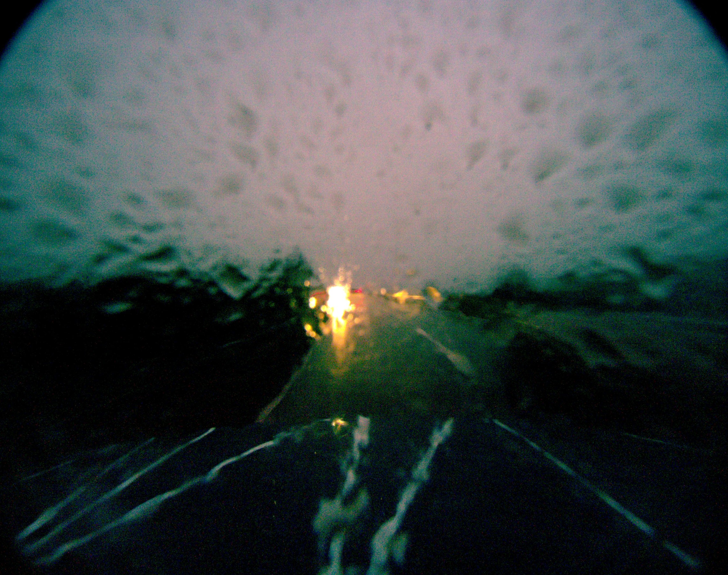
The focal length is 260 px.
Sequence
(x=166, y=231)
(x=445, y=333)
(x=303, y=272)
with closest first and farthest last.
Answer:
1. (x=445, y=333)
2. (x=166, y=231)
3. (x=303, y=272)

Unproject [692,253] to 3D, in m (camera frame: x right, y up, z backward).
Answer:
(2.75, 0.31, -2.15)

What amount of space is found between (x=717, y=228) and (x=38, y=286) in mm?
76602

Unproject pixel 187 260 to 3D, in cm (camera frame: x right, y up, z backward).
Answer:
(-931, 158, -1336)

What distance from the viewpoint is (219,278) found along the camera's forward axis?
1727cm

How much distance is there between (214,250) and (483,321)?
16.8 meters

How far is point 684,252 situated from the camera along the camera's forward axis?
92.0 inches

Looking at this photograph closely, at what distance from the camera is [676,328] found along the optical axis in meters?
2.30

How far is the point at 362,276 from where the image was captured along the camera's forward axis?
10.3ft

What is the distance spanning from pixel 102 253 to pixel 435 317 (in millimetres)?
15798

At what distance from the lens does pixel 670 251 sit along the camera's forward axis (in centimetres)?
223

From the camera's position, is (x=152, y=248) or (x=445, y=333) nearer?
(x=445, y=333)

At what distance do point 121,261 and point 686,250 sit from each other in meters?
17.1

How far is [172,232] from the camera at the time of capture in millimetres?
13055

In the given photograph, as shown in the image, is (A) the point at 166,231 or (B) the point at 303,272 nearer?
(A) the point at 166,231

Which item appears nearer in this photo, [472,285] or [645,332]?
[645,332]

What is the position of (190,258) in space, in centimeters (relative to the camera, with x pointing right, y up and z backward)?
(-929, 169, -1352)

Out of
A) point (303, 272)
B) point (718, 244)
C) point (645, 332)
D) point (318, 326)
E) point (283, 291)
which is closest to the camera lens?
point (718, 244)

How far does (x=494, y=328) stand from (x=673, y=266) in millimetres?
7998

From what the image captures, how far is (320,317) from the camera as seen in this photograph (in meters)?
15.4

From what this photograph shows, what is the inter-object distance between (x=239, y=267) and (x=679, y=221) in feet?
64.8

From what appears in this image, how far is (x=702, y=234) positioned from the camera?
6.68 ft

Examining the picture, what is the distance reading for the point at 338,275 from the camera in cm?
322
